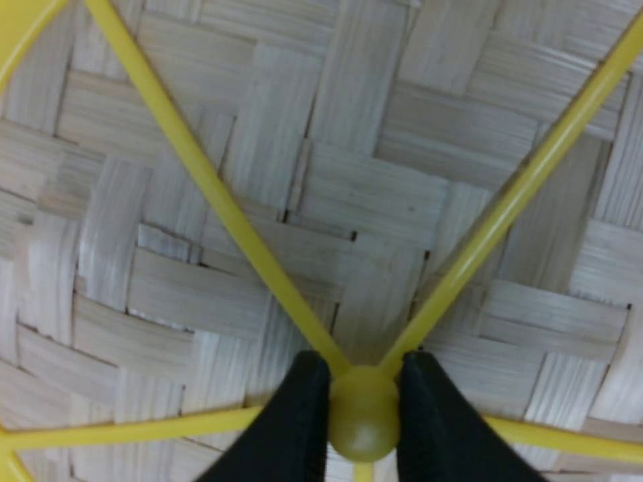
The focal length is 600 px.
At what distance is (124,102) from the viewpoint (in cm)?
12.3

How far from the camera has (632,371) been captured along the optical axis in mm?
125

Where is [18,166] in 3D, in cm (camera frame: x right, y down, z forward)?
(-6.4, -1.6, 13.1)

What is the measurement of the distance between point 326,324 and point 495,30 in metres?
0.065

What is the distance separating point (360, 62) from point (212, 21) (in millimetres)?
29

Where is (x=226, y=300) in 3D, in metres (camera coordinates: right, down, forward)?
(-0.020, 0.012, 0.125)

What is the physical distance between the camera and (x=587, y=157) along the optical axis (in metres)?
0.116

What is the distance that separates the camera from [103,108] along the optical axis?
0.409 feet

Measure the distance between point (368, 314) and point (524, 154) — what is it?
1.74 inches

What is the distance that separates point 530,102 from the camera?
0.367 ft

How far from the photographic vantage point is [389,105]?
0.114 metres

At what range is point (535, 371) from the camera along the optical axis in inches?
4.93

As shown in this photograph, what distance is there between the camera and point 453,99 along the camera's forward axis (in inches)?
4.41

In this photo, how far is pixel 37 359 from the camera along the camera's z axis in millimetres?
138

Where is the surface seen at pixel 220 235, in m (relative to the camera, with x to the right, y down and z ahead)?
(-0.021, -0.001, 0.124)

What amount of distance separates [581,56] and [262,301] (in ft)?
0.253

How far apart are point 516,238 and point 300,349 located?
5.0 cm

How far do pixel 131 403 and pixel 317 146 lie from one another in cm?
6.8
